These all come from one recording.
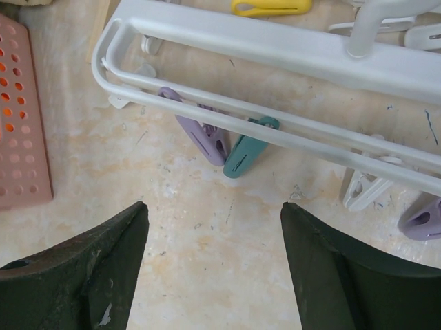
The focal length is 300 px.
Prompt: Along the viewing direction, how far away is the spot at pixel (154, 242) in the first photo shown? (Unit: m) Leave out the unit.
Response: 0.268

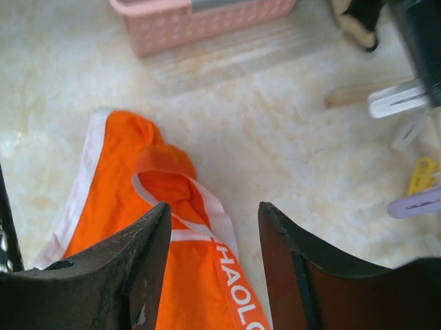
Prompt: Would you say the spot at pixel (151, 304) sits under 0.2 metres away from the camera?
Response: Yep

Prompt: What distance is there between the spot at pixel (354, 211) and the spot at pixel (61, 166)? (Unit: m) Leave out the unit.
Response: 0.304

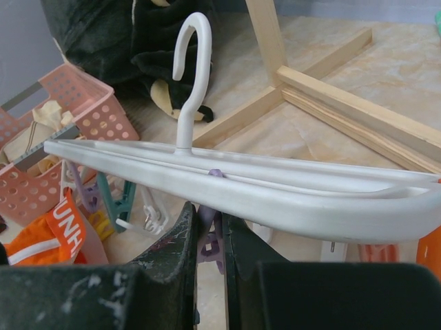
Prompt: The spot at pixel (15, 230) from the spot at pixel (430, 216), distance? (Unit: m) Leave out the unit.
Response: 0.461

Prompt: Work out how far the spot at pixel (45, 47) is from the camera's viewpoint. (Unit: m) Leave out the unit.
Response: 0.632

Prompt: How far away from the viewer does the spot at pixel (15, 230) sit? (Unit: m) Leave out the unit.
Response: 0.395

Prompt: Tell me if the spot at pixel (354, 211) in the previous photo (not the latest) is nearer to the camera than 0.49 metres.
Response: Yep

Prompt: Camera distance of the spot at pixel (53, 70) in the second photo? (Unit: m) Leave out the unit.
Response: 0.312

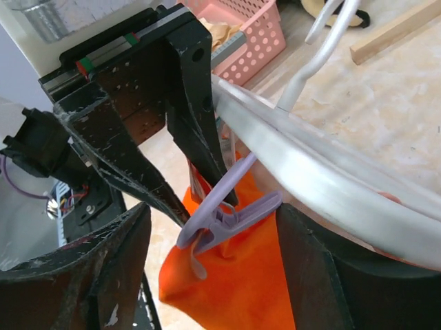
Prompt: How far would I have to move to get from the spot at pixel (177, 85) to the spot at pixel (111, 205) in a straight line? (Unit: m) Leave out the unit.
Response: 0.362

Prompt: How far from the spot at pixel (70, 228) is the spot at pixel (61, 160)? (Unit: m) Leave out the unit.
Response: 0.112

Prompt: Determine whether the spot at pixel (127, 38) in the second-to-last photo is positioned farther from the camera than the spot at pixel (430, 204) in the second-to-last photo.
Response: Yep

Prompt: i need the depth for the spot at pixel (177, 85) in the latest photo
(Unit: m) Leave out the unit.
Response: 0.158

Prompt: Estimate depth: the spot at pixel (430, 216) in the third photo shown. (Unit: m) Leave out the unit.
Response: 0.087

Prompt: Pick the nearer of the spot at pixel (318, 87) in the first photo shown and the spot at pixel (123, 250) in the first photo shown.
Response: spot at pixel (123, 250) in the first photo shown

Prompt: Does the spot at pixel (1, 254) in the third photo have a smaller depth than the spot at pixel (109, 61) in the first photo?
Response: Yep

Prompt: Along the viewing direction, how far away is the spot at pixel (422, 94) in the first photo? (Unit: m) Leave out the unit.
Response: 0.167

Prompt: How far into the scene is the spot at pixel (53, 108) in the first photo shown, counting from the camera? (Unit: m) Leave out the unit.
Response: 0.309

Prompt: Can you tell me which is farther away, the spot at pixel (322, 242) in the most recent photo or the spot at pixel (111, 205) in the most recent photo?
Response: spot at pixel (111, 205) in the most recent photo

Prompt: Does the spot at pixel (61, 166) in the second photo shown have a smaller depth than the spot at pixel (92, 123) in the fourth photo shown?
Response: Nope

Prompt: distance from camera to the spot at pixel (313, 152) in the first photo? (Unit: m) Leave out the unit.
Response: 0.163

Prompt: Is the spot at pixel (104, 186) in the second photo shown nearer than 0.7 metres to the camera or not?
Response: Yep

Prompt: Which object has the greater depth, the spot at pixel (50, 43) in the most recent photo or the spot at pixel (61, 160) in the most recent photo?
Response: spot at pixel (61, 160) in the most recent photo

